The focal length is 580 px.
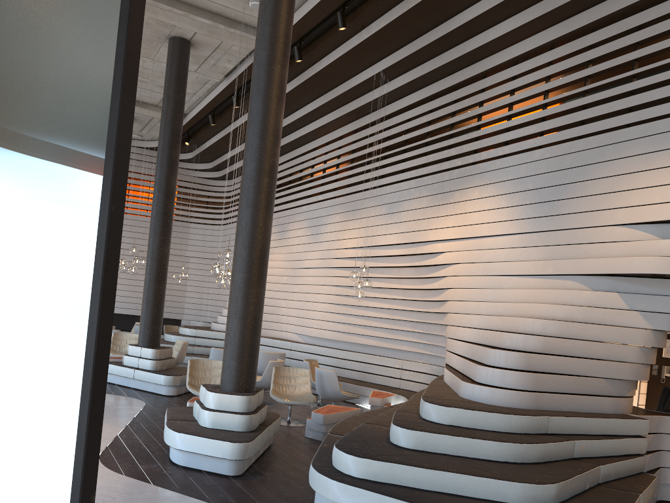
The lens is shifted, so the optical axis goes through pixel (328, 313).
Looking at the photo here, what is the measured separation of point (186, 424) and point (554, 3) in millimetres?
6285

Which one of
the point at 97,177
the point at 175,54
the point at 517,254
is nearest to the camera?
the point at 97,177

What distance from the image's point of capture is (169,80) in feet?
32.1

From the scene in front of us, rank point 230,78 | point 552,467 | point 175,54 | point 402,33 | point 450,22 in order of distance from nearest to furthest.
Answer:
point 552,467 → point 450,22 → point 402,33 → point 175,54 → point 230,78

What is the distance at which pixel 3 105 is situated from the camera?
1.39 metres

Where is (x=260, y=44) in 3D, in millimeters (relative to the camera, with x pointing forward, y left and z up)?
(5982, 707, 2788)

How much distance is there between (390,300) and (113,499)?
6680mm

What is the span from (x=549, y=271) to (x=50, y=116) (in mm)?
6347

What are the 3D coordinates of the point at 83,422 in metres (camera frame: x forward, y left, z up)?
(1.29, 0.55, -0.24)

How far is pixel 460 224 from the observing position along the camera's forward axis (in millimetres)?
8311

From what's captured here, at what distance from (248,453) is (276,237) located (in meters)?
9.25

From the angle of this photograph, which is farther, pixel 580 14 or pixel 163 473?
pixel 580 14

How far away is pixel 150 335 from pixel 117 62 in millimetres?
8958

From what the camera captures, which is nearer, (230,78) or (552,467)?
(552,467)

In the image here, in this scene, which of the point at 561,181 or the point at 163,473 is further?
the point at 561,181

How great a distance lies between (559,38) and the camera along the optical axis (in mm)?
7009

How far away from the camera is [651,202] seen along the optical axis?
585cm

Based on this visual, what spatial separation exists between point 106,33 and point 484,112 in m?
7.73

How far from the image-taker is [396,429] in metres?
4.97

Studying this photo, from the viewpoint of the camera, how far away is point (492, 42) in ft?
25.1

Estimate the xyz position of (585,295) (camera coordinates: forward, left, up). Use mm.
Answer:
(6257, -2794, 198)

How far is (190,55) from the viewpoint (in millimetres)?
10492

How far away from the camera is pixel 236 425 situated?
5.75 m
